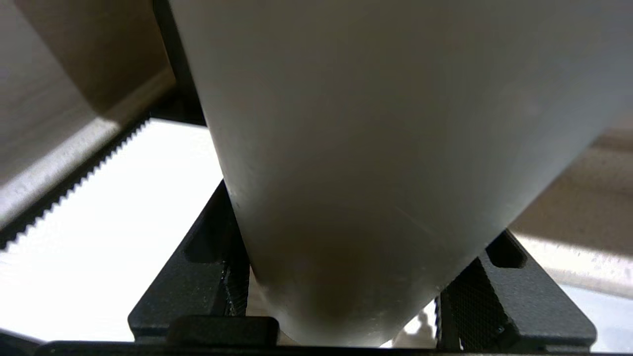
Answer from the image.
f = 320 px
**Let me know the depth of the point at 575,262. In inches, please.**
It's about 9 inches away.

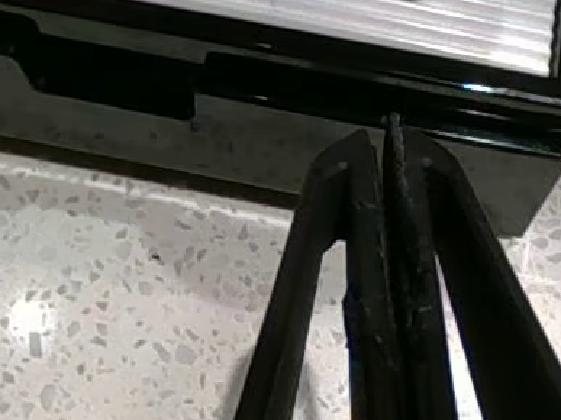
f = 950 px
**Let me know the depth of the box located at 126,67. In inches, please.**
It's about 9 inches away.

